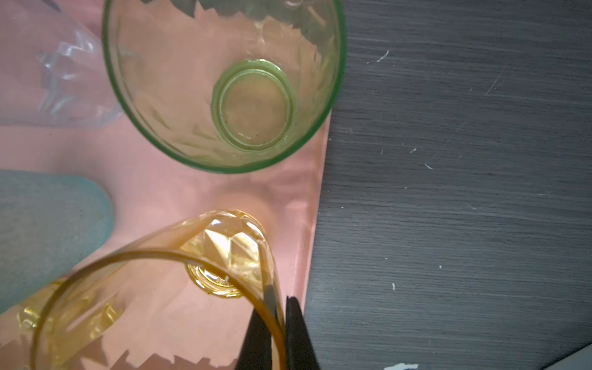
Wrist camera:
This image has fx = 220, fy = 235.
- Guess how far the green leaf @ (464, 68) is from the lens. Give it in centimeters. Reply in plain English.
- I can't see the green leaf here.
- camera to the tabletop @ (458, 190) distance pls
Give it in centimeters. Reply in plain English.
- Roughly 18.2 centimetres.
